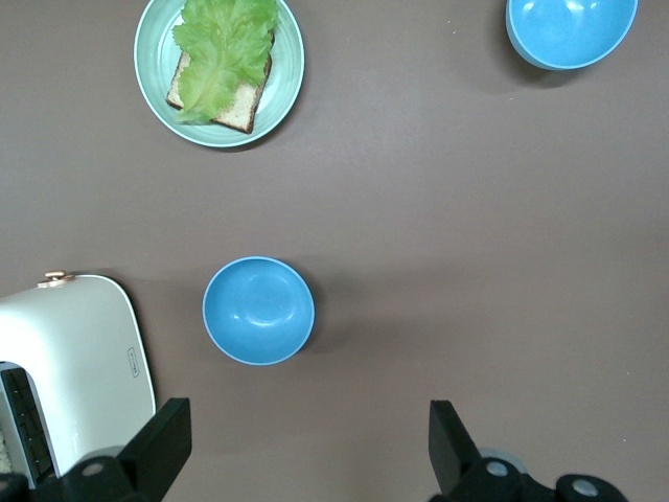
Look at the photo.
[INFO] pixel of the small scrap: small scrap not visible
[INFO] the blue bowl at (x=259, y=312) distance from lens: 52.4 centimetres
